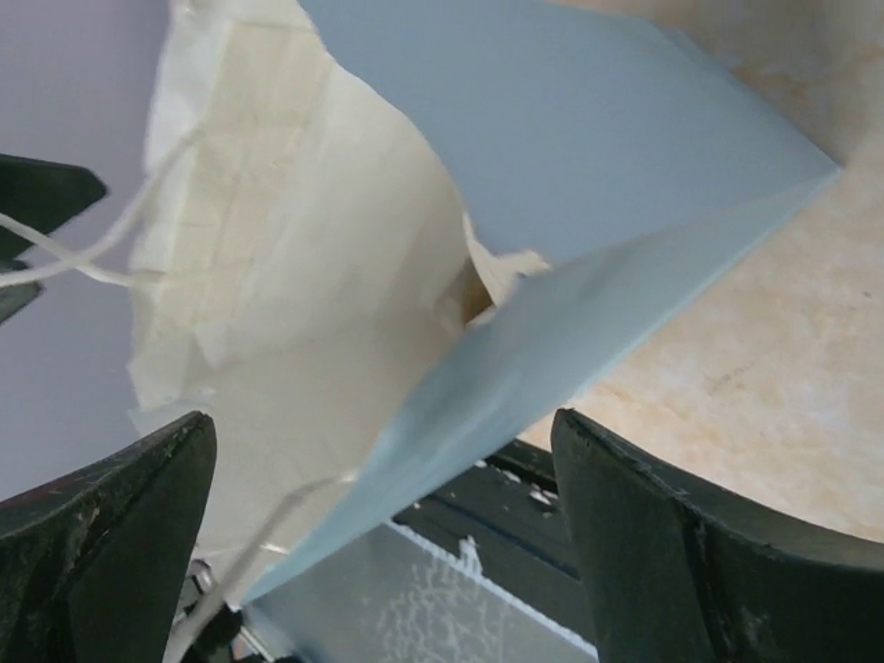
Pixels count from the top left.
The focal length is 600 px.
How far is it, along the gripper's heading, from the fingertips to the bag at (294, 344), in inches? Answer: 5.4
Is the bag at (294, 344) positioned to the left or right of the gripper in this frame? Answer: left
